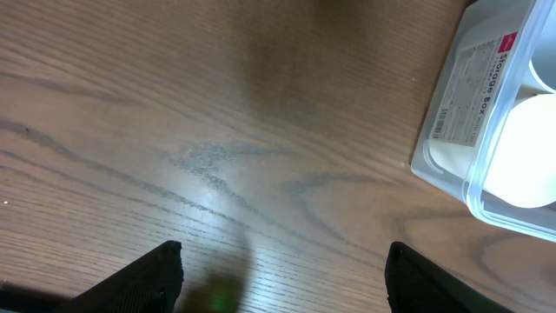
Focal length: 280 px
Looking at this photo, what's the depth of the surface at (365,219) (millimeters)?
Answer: around 282 mm
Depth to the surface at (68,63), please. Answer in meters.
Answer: around 0.232 m
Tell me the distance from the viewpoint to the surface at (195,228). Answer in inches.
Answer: around 10.5 in
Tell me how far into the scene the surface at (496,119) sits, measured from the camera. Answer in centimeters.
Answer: around 17.2 cm
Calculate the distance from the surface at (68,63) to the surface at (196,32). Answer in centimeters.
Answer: around 10.9 cm
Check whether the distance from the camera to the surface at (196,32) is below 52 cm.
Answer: yes
